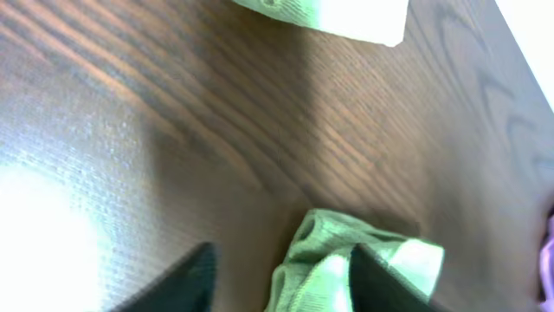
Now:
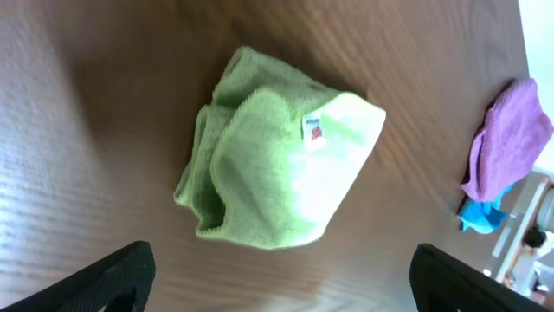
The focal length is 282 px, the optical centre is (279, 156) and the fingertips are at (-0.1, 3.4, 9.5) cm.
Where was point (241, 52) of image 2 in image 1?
[312, 217]
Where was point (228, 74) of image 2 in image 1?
[302, 238]
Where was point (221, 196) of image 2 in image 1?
out of view
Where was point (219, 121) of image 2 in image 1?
[295, 281]
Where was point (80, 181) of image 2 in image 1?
out of view
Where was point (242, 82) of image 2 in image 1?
[314, 245]
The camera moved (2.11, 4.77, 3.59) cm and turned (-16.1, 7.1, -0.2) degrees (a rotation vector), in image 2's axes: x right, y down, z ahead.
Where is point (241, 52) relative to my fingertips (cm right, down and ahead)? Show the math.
In image 1: (312, 217)
Lens distortion: small
Corrected for the turn = (312, 217) rotated by (16.1, -7.1, 0.2) degrees = (276, 137)
Parallax in y = 137 - 52 = 85 px
Pixels from centre = 137 - 156 = -19 px
Depth = (focal length · move down - pixels from centre · move ahead) / parallax = (282 · 4.77 - (-19) · 3.59) / 85 = (1345.14 - (-68.21)) / 85 = 1413.35 / 85 = 16.6 cm
Right of the camera = (x - centre x) · depth / focal length = (241 - 279) · 16.6 / 282 = -2.2 cm
Down from the camera = (y - centre y) · depth / focal length = (52 - 156) · 16.6 / 282 = -6.1 cm
From the fingertips = (right, down, depth) - fingertips = (-2.2, -6.1, 16.6) - (-0.1, 3.4, 9.5) = (-2.1, -9.5, 7.1) cm
Between the fingers? no
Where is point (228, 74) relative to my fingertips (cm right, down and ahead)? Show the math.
In image 1: (302, 238)
Lens distortion: small
Corrected for the turn = (302, 238) rotated by (16.1, -7.1, 0.2) degrees = (266, 156)
Parallax in y = 156 - 74 = 82 px
Pixels from centre = 156 - 156 = 0 px
Depth = (focal length · move down - pixels from centre · move ahead) / parallax = (282 · 4.77 - 0 · 3.59) / 82 = (1345.14 - 0) / 82 = 1345.14 / 82 = 16.4 cm
Right of the camera = (x - centre x) · depth / focal length = (228 - 279) · 16.4 / 282 = -3.0 cm
Down from the camera = (y - centre y) · depth / focal length = (74 - 156) · 16.4 / 282 = -4.8 cm
From the fingertips = (right, down, depth) - fingertips = (-3.0, -4.8, 16.4) - (-0.1, 3.4, 9.5) = (-2.9, -8.2, 6.9) cm
Between the fingers? no
